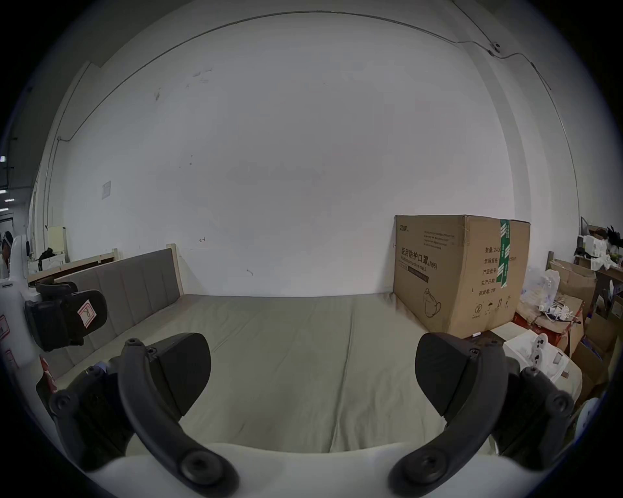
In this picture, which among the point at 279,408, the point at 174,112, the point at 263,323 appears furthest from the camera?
the point at 174,112

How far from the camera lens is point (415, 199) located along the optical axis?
3.391ft

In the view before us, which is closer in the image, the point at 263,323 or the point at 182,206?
the point at 263,323

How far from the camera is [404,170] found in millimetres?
1005

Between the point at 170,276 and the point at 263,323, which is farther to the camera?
the point at 170,276

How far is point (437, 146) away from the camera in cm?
95.7

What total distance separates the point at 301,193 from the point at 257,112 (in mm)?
645

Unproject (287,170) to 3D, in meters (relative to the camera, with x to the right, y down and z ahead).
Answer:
(-0.140, -0.470, 1.028)

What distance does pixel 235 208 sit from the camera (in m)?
1.067

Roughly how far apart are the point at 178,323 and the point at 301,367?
68.3 cm

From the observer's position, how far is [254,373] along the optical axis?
0.487m

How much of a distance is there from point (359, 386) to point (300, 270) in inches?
30.35

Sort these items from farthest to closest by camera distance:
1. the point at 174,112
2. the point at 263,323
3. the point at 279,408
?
the point at 174,112
the point at 263,323
the point at 279,408

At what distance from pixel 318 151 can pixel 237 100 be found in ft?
2.377

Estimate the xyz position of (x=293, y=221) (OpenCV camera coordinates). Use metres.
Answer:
(-0.108, -0.162, 1.076)

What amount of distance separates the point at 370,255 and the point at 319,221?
0.382 meters

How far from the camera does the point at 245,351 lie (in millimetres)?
597

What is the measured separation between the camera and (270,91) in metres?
0.934

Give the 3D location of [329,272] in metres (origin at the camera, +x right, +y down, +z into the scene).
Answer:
(0.109, 0.142, 1.119)

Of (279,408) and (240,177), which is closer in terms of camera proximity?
(279,408)

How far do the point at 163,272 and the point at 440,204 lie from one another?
1.911 m

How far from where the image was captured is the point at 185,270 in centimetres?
113.6

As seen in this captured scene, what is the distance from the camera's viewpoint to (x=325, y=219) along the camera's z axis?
1.071 metres
